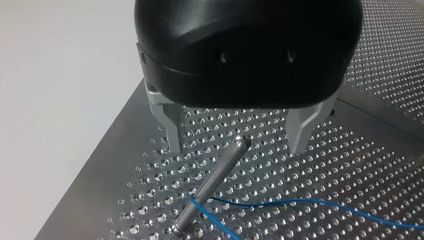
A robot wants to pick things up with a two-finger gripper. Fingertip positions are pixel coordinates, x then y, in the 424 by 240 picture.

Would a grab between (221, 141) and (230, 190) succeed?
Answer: Yes

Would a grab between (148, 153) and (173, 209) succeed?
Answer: No

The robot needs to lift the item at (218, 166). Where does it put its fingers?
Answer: [[185, 166], [265, 173]]

